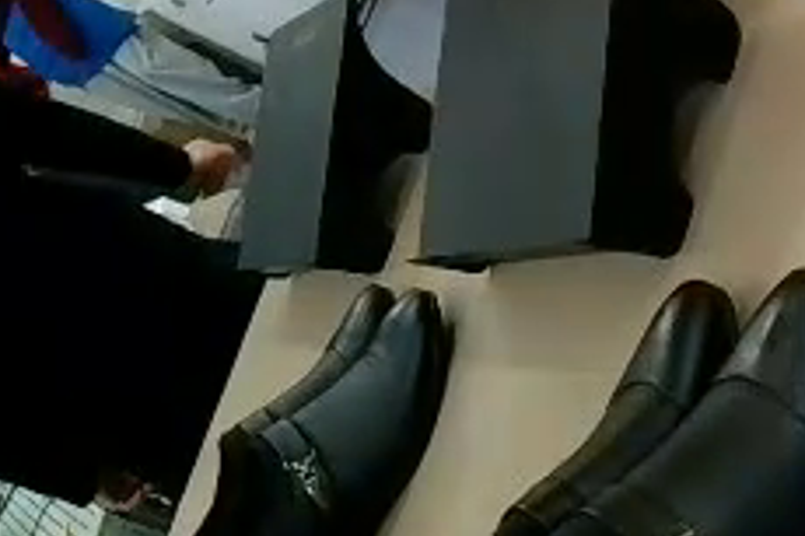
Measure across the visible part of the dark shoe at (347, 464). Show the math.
True span: about 10.4 cm
Edges: (269, 426), (402, 491)
Span in the image = sqrt((402 - 269)^2 + (491 - 426)^2) = 148 px
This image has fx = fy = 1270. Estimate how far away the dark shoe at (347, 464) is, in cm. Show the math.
Depth = focal length * true span / span in the image = 1270 * 10.4 / 148 = 89.2 cm
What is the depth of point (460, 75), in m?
0.83
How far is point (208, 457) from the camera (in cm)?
131.0
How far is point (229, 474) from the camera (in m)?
0.95
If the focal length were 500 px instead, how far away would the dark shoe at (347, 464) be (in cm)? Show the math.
Depth = focal length * true span / span in the image = 500 * 10.4 / 148 = 35.1 cm
